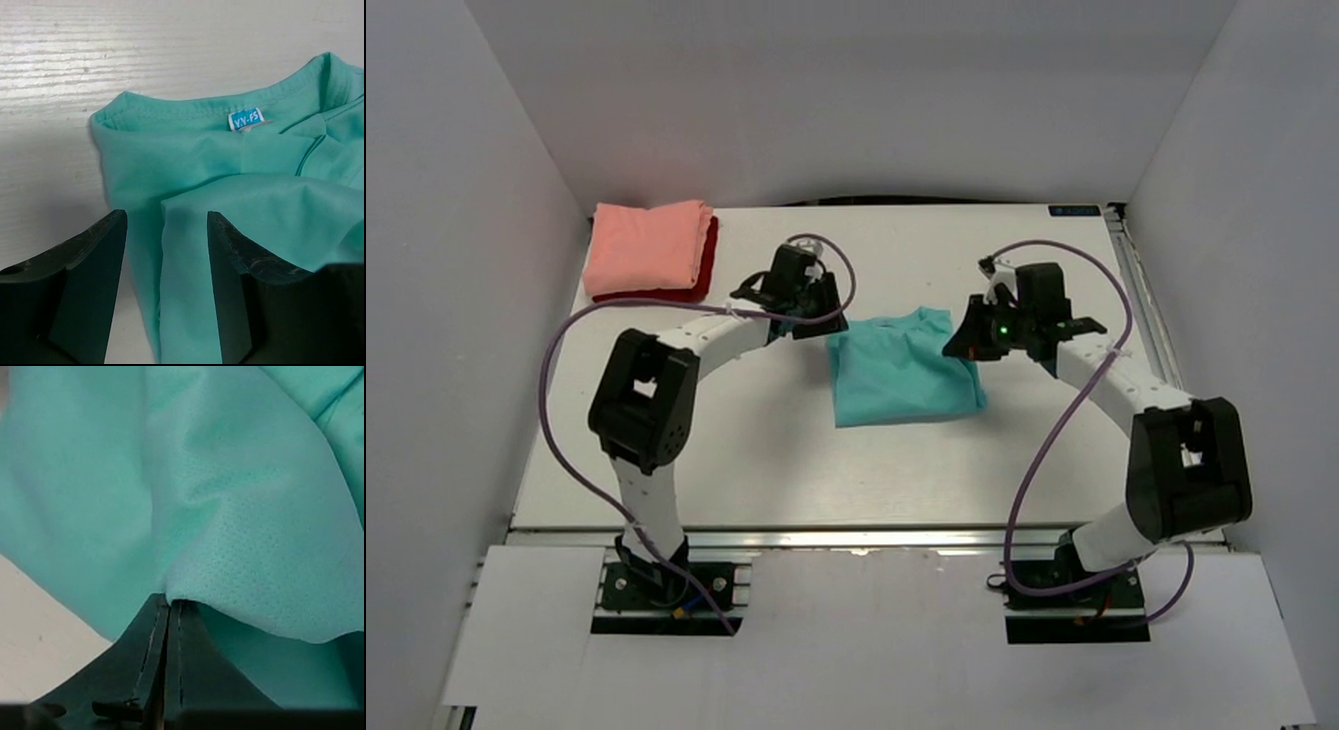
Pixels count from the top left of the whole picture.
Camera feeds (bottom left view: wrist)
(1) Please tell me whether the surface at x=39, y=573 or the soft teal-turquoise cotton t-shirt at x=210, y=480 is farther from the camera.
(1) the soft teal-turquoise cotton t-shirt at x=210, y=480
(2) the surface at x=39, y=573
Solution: (2)
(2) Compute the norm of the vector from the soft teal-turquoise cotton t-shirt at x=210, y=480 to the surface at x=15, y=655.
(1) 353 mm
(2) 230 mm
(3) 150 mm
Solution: (2)
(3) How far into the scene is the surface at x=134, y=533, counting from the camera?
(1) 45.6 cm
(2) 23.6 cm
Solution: (2)
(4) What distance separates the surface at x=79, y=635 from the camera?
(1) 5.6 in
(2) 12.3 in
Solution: (2)
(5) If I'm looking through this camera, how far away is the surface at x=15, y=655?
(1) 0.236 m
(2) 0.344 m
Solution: (2)
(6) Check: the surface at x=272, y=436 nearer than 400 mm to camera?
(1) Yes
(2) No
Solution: (1)
